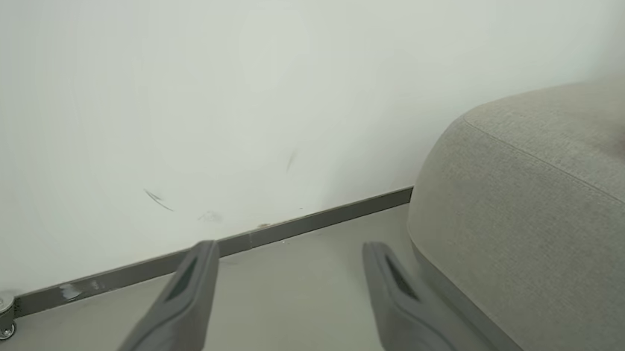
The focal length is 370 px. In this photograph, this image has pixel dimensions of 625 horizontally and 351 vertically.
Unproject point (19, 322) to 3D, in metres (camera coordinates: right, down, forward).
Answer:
(-0.549, 0.275, 0.634)

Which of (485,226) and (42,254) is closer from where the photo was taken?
(485,226)

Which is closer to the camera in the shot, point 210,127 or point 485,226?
point 485,226

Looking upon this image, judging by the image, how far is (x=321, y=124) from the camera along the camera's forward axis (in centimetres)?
74.5

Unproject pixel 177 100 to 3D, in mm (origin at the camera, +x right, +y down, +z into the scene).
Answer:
(-223, -122, 603)

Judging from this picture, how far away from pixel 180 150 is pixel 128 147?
0.276ft

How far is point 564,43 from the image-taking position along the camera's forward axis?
3.020 feet

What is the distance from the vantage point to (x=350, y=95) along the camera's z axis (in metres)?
0.739

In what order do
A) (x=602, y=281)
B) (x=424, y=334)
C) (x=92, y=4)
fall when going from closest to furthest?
(x=424, y=334)
(x=602, y=281)
(x=92, y=4)

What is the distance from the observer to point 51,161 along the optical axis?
1.837 feet

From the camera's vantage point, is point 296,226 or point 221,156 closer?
point 221,156

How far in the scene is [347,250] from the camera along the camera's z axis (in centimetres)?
80.0

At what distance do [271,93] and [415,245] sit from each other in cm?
37.8

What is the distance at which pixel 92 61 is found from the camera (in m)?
0.524

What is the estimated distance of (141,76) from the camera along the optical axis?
561mm

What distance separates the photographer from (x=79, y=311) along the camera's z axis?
2.170ft

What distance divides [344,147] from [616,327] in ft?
1.781

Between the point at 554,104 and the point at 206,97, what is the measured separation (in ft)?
1.707

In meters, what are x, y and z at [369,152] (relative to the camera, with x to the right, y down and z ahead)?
(0.127, -0.051, 0.837)

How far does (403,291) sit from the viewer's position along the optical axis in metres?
0.082

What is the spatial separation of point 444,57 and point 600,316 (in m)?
0.574

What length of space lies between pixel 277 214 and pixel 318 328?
0.888 feet

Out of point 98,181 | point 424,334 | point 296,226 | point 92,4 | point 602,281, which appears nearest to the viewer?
point 424,334
